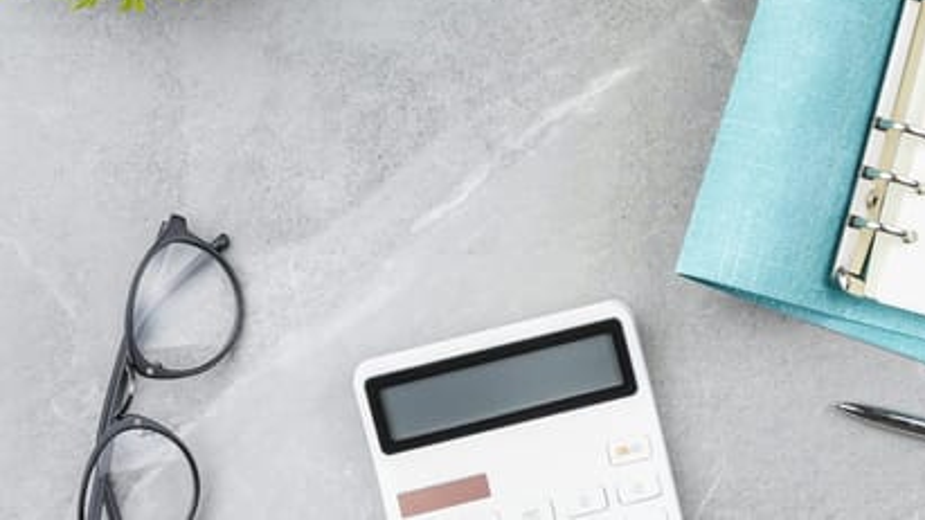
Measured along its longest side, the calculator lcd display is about 9.7 cm.
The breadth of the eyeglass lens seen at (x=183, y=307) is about 4.8 cm.
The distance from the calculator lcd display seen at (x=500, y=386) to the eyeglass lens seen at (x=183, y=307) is 12.8 cm.
